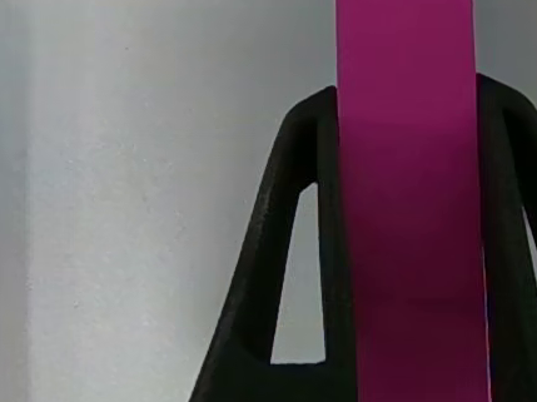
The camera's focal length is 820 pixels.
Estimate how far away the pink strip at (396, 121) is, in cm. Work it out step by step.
Real size ~ 2.0 cm
Edges: (338, 124), (477, 117)
Apparent size = sqrt((477 - 338)**2 + (124 - 117)**2) = 139 px
Depth = focal length * real size / apparent size = 820 * 2.0 / 139 = 11.8 cm
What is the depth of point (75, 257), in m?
0.15
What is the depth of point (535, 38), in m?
0.13
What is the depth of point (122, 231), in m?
0.15
